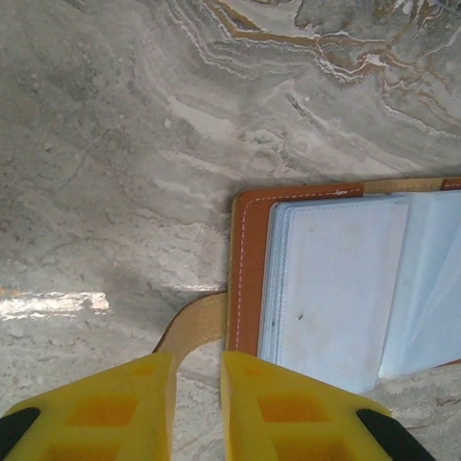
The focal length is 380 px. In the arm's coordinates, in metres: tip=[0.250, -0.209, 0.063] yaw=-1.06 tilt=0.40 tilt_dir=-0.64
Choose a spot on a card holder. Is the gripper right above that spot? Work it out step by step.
Card holder: at (342, 279)
Where the gripper would land: (148, 290)
Gap right in the picture ≈ 0.077 m
Gap up in the picture ≈ -0.003 m
Picture right, in the arm's axes = (cos(yaw), sin(yaw)) = (cos(-1.06), sin(-1.06)) = (0.489, -0.872)
Picture up, in the arm's axes = (-sin(yaw), cos(yaw)) = (0.872, 0.489)
Move = gap right × picture right + gap up × picture up = 0.077 × (0.489, -0.872) + (-0.003) × (0.872, 0.489) = (0.035, -0.069) m
New position = tip + move = (0.250, -0.209) + (0.035, -0.069) = (0.285, -0.278) m
Distance to move = √(0.035² + (-0.069)²) = 0.077 m
Lined up (within 0.02 m)? 0.077 ≥ 0.02, so no
